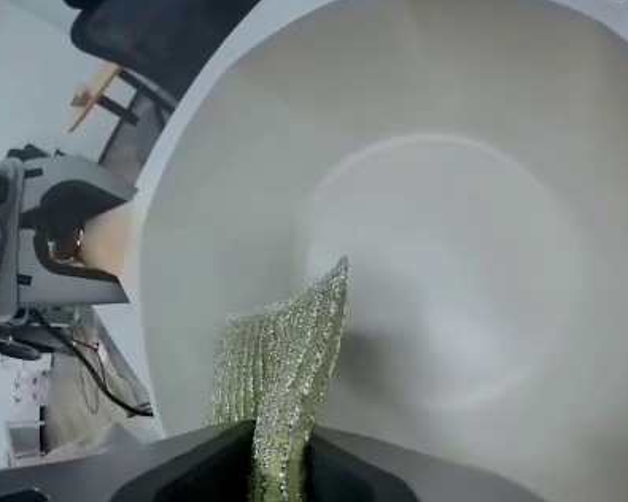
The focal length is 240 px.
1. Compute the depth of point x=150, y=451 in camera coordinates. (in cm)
Roughly 4.9 centimetres.
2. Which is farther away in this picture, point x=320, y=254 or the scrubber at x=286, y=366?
Point x=320, y=254.
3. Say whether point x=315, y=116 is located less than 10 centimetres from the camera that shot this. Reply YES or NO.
NO.
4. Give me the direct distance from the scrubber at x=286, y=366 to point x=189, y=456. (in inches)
Roughly 1.9 inches.
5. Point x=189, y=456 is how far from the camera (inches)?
Roughly 2.0 inches.
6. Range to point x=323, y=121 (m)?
Roughly 0.183 metres.
